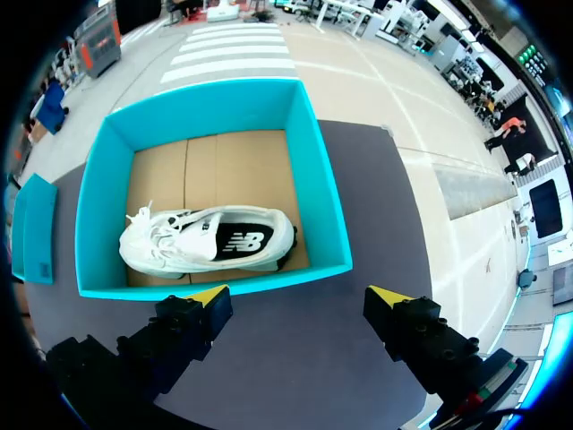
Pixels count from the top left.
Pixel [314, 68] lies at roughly 159.7 centimeters from the camera.
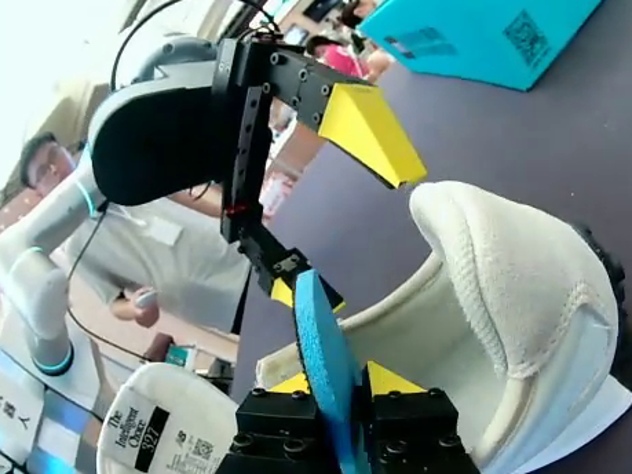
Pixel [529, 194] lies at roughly 15.8 centimeters from the camera.
